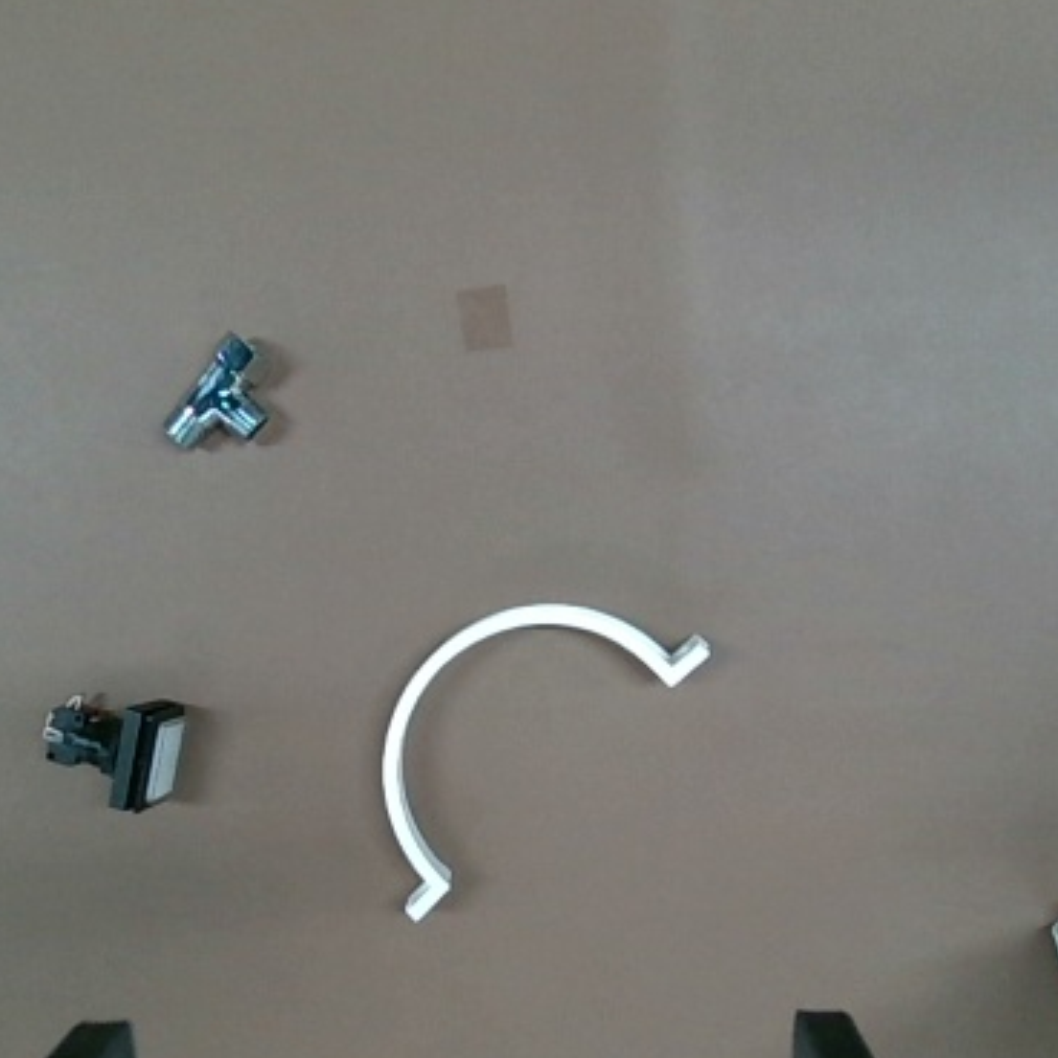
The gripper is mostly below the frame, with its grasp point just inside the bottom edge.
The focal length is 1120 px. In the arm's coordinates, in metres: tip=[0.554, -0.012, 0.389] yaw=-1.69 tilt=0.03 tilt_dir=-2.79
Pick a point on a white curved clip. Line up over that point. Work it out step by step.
White curved clip: at (547, 613)
Spot straight below the gripper: (509, 650)
Offset right in the picture ≈ 0.019 m
Offset up in the picture ≈ 0.018 m
Picture right, in the arm's axes = (cos(yaw), sin(yaw)) = (cos(-1.69), sin(-1.69)) = (-0.119, -0.993)
Picture up, in the arm's axes = (-sin(yaw), cos(yaw)) = (0.993, -0.119)
Move = offset right * picture right + offset up * picture up = 0.019 * (-0.119, -0.993) + 0.018 * (0.993, -0.119) = (0.016, -0.021) m
Target = tip + move = (0.554, -0.012) + (0.016, -0.021) = (0.570, -0.033) m
Length of the move = sqrt(0.016^2 + (-0.021)^2) = 0.026 m
Lined up before the move (within 0.02 m)? 0.026 >= 0.02, so no
